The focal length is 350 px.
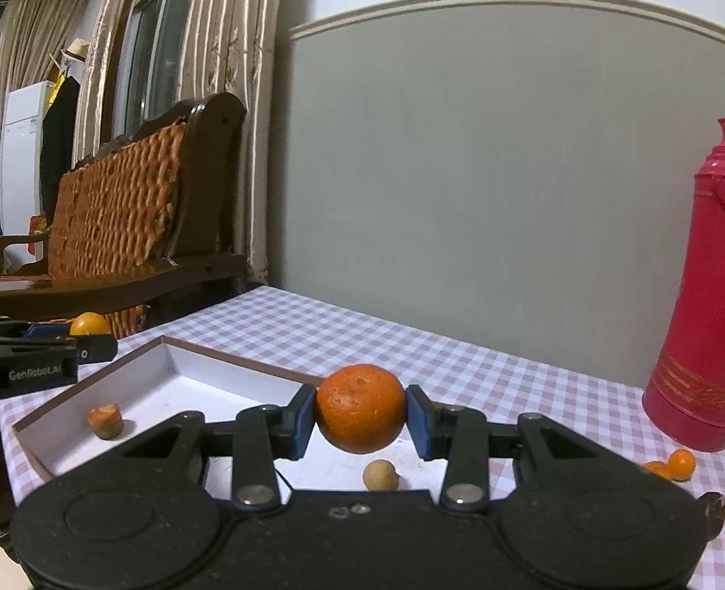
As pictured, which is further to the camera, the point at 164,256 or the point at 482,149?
the point at 164,256

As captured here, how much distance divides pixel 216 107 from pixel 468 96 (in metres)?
0.459

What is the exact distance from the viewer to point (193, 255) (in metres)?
0.618

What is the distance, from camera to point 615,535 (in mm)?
36

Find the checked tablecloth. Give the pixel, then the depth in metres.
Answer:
(466,361), 0.442 metres

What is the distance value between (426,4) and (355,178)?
0.345 metres

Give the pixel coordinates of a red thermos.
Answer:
(705, 295)

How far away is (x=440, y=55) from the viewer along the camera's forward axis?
0.457 meters

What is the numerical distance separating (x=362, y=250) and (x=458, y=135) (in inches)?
10.12

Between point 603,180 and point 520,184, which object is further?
point 520,184

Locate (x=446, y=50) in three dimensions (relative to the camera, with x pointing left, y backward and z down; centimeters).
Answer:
(-13.0, -45.0, -38.4)

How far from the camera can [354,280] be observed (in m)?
0.645

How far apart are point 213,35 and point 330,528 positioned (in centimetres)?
91.8

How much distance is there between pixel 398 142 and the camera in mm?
536

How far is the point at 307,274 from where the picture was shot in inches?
27.94

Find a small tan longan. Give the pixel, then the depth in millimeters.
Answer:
[380, 475], 223 millimeters

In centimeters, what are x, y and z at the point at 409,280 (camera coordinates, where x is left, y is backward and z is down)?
(-7.8, -58.2, -2.4)

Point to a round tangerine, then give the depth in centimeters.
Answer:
(361, 415), 11.9 centimeters

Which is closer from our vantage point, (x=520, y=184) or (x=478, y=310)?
(x=520, y=184)

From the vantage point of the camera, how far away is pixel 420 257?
56.2 centimetres

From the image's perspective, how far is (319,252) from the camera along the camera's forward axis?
2.221 feet
